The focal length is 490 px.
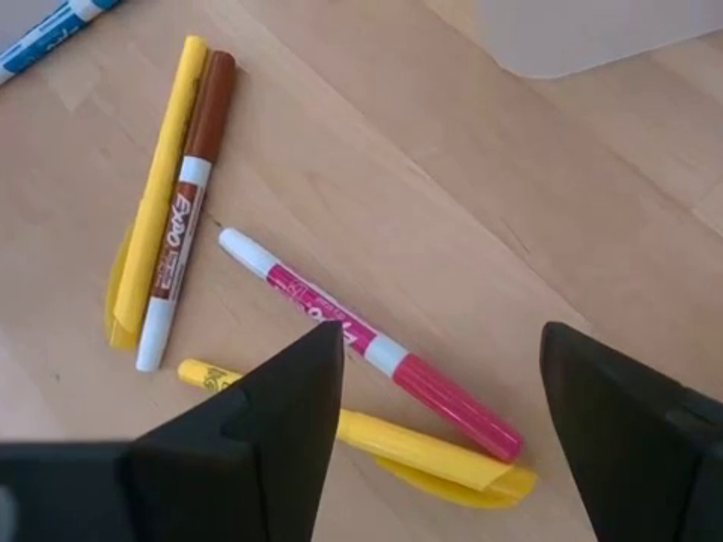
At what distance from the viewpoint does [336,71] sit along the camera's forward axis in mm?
198

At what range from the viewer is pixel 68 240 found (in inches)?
9.26

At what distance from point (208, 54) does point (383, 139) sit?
9.5 centimetres

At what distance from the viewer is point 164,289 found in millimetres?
204

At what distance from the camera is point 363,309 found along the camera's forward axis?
0.18m

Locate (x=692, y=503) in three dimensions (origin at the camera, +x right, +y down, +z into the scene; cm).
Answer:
(4.1, 2.9, 5.7)

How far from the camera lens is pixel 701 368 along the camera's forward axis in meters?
0.14

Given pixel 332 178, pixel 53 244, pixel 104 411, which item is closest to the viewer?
pixel 332 178

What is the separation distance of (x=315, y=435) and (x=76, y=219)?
20.6 centimetres

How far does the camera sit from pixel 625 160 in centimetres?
15.5

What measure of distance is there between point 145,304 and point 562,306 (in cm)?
16.5

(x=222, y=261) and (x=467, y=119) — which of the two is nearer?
(x=467, y=119)

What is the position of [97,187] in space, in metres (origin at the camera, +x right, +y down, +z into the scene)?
(-0.122, -0.039, 0.233)

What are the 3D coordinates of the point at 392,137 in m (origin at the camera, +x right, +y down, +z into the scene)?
(0.012, -0.051, 0.186)

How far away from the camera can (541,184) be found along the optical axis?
0.538ft

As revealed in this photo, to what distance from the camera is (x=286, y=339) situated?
19.0 cm

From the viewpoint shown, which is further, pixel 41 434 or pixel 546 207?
pixel 41 434

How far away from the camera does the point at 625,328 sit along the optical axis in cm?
14.9

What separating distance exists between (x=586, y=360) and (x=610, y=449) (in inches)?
0.59

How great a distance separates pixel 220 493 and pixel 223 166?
0.593ft

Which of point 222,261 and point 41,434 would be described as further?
point 41,434

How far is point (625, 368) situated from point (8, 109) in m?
0.31

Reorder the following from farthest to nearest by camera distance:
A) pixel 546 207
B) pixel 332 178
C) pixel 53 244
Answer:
pixel 53 244, pixel 332 178, pixel 546 207
